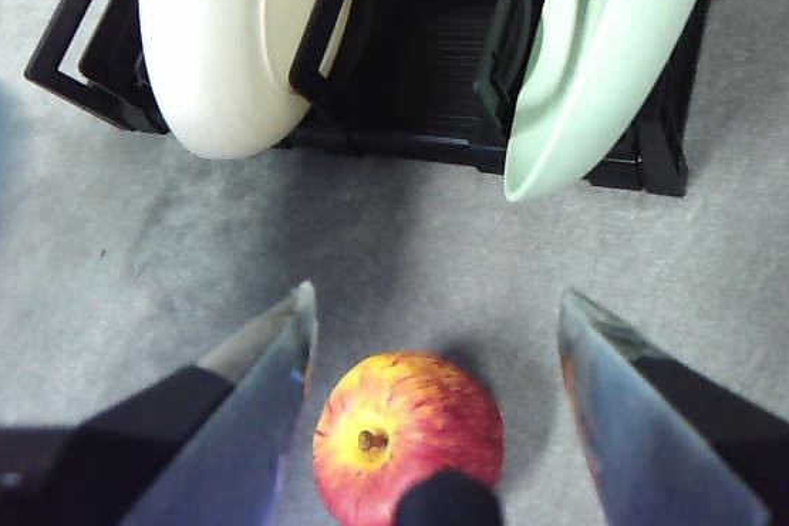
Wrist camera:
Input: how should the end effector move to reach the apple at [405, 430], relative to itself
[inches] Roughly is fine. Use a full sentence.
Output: To bring the fingertips to the apple at [405, 430], the gripper must move 0 inches to the left, 4 inches down and 3 inches forward.
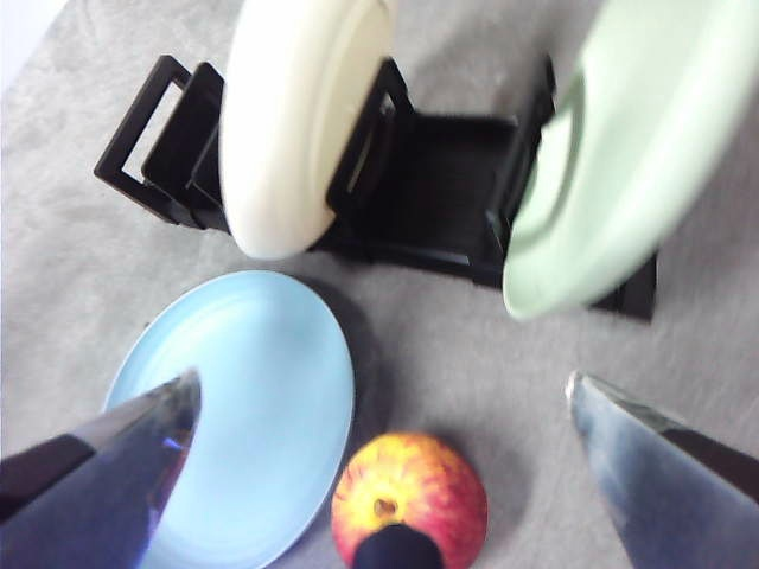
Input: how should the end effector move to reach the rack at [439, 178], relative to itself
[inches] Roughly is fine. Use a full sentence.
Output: To bring the fingertips to the rack, the gripper must move 1 inch to the right, 0 inches up and 10 inches forward.
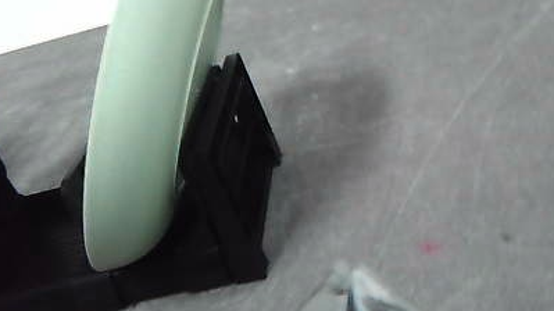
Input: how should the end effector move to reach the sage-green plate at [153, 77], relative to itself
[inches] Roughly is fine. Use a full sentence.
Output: To bring the fingertips to the sage-green plate at [153, 77], the gripper must move 3 inches to the left, 1 inch up and 5 inches forward.
